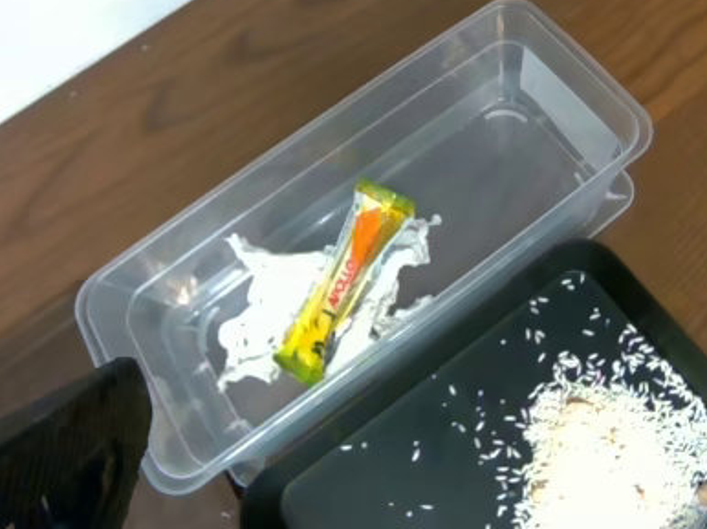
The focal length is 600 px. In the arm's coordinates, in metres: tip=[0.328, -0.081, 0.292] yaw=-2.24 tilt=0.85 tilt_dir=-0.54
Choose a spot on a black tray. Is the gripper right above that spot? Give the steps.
Black tray: pixel (352, 476)
Spot straight below the gripper: (508, 446)
Gap right in the picture ≈ -0.098 m
Gap up in the picture ≈ -0.019 m
Picture right, in the arm's axes = (cos(yaw), sin(yaw)) = (cos(-2.24), sin(-2.24)) = (-0.620, -0.784)
Picture up, in the arm's axes = (-sin(yaw), cos(yaw)) = (0.784, -0.620)
Move = gap right * picture right + gap up * picture up = -0.098 * (-0.620, -0.784) + (-0.019) * (0.784, -0.620) = (0.046, 0.089) m
New position = tip + move = (0.328, -0.081) + (0.046, 0.089) = (0.374, 0.008) m
Length of the move = sqrt(0.046^2 + 0.089^2) = 0.100 m
Lined up (within 0.02 m)? 0.100 >= 0.02, so no
